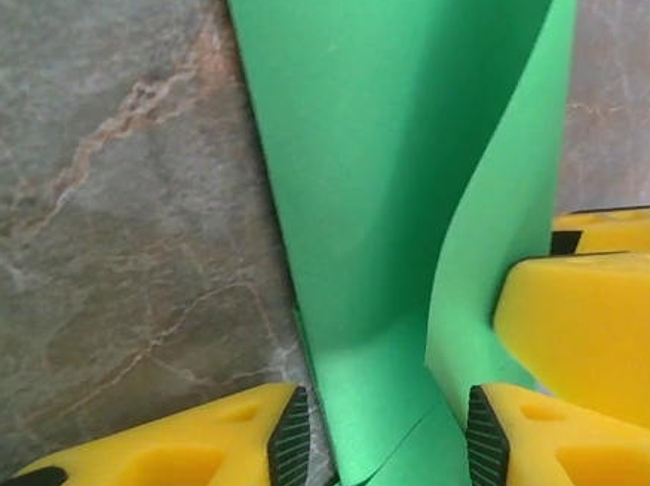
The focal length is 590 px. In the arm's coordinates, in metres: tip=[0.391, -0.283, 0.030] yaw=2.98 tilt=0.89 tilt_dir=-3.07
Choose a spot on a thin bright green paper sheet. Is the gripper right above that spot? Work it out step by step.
Thin bright green paper sheet: at (405, 34)
Spot straight below the gripper: (330, 379)
Gap right in the picture: about 0.018 m
Gap up in the picture: about 0.058 m
Picture right, in the arm's axes = (cos(yaw), sin(yaw)) = (cos(2.98), sin(2.98)) = (-0.987, 0.161)
Picture up, in the arm's axes = (-sin(yaw), cos(yaw)) = (-0.161, -0.987)
Move = gap right * picture right + gap up * picture up = 0.018 * (-0.987, 0.161) + 0.058 * (-0.161, -0.987) = (-0.027, -0.054) m
New position = tip + move = (0.391, -0.283) + (-0.027, -0.054) = (0.364, -0.337) m
Length of the move = sqrt((-0.027)^2 + (-0.054)^2) = 0.060 m
Lined up (within 0.02 m)? 0.060 >= 0.02, so no
